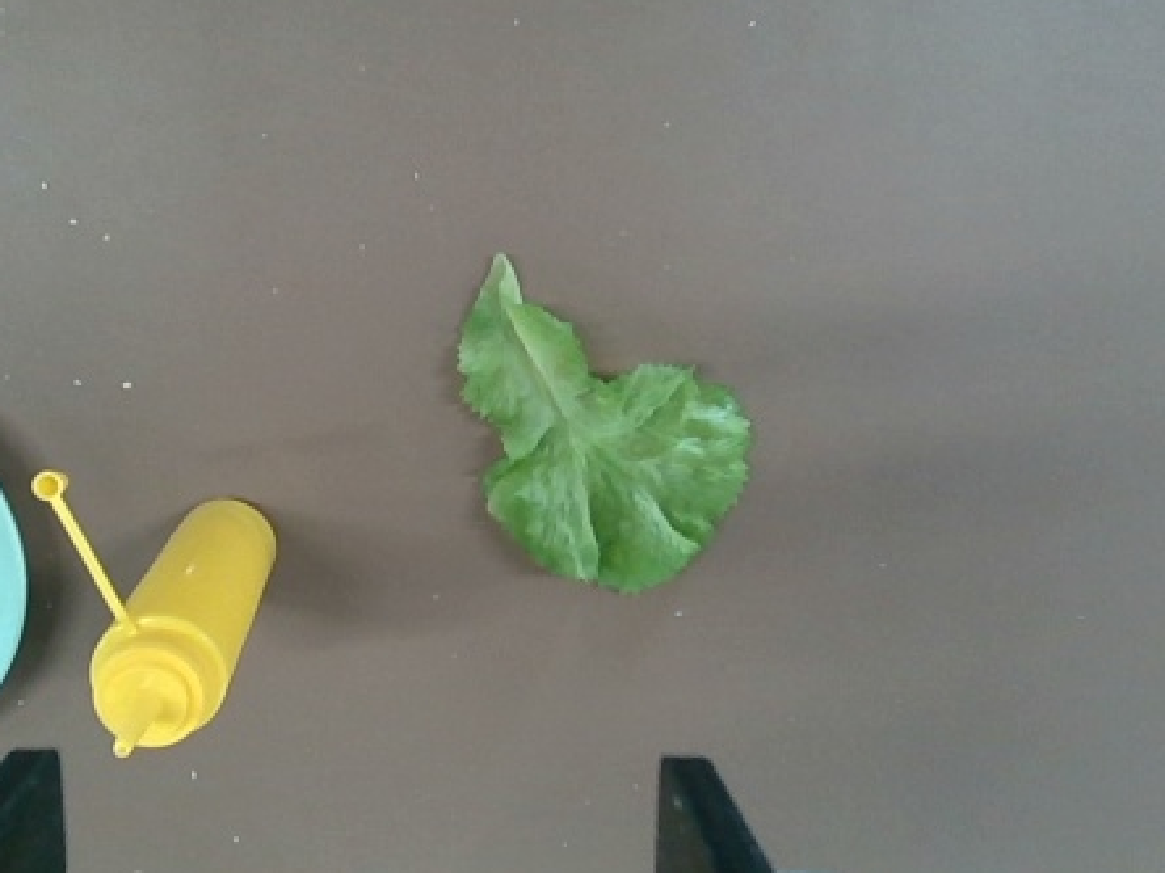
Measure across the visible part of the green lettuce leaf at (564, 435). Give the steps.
Physical size ≈ 14.2 cm
Endpoints: (462, 374), (714, 525)
Apparent size = √((714 − 462)² + (525 − 374)²) = 294 px
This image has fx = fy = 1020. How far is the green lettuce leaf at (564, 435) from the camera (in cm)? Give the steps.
Distance = focal length × physical size ÷ apparent size = 1020 × 14.2 ÷ 294 = 49.3 cm
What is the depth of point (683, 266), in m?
0.464
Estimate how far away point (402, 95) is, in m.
0.445
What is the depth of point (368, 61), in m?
0.441
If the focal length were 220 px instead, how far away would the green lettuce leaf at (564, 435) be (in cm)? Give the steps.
Distance = focal length × physical size ÷ apparent size = 220 × 14.2 ÷ 294 = 10.6 cm
